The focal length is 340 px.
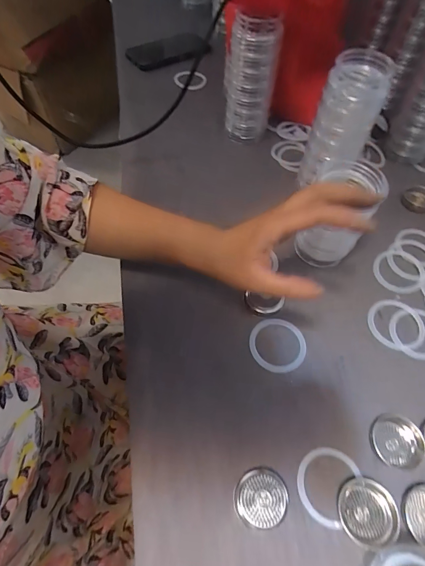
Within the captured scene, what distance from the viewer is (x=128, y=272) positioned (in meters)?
0.395

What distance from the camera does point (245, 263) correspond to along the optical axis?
27.5cm

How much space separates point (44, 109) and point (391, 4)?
1283mm

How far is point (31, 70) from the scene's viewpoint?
4.249ft

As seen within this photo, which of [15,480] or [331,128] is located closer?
[15,480]

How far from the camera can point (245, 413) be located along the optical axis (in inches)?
12.52

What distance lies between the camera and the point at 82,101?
1328mm

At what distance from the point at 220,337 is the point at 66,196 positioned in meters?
0.205

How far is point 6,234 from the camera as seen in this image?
0.312m

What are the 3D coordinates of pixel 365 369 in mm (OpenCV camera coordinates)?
(156, 88, 342)

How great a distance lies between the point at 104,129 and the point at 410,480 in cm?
140.5

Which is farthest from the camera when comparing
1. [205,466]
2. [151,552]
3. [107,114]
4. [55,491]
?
[107,114]

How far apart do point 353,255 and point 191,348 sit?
0.235 m

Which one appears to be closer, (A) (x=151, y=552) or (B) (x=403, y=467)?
(A) (x=151, y=552)

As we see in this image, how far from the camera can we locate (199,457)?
0.981ft

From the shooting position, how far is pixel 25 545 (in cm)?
32.9

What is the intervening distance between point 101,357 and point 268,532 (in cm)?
29.6

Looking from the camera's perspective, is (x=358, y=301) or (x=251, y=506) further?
(x=358, y=301)

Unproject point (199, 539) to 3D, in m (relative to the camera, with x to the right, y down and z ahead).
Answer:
(-0.010, 0.203, 0.265)

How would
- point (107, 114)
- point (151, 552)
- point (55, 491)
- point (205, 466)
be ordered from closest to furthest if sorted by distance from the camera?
point (151, 552) < point (205, 466) < point (55, 491) < point (107, 114)

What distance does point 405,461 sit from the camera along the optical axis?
0.974ft

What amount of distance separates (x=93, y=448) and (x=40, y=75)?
1420mm

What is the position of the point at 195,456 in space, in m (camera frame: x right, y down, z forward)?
(-0.016, 0.155, 0.299)
